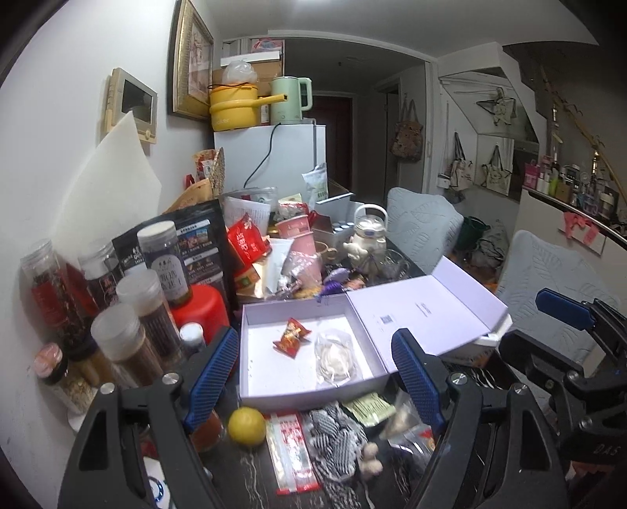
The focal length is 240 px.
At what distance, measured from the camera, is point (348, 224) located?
79.2 centimetres

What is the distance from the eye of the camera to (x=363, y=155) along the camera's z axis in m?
3.509

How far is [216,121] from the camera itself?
861 mm

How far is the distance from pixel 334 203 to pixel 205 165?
1.551ft

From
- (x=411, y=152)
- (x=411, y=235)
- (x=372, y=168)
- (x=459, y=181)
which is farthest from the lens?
(x=372, y=168)

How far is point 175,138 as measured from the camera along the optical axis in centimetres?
65.6

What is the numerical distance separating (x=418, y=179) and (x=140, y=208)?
226.3cm

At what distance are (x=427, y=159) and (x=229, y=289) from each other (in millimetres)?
2012

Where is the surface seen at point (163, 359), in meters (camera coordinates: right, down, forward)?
(-0.187, 0.119, 0.244)

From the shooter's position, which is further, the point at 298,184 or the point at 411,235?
the point at 298,184

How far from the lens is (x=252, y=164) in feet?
3.268

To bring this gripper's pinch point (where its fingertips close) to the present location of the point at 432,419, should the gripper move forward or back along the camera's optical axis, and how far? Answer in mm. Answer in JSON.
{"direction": "back", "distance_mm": 68}

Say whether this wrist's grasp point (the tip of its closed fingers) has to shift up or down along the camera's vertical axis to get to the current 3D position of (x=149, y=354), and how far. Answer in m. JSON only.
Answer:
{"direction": "down", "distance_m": 0.060}

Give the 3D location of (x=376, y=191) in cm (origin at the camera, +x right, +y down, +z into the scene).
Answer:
(95.7, -109.3, 340.7)

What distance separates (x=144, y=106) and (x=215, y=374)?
0.642 m

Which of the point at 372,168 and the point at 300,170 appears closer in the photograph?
the point at 300,170

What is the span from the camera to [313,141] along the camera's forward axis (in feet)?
3.281

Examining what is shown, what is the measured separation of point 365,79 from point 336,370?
10.883ft

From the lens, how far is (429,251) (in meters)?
0.726

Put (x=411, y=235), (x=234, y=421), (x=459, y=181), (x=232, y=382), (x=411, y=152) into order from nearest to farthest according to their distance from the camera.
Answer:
(x=234, y=421) < (x=232, y=382) < (x=411, y=235) < (x=459, y=181) < (x=411, y=152)

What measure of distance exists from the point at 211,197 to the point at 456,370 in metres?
0.568

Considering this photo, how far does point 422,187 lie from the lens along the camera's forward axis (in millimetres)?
1913

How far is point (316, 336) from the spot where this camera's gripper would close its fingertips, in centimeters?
34.4

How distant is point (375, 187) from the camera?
341.7 centimetres

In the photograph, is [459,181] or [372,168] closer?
[459,181]

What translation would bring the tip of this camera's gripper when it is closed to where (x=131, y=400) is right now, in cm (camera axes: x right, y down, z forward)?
(-6.5, 1.4, -7.3)

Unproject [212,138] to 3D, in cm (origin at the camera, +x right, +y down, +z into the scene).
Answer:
(-54.9, -69.9, 112.1)
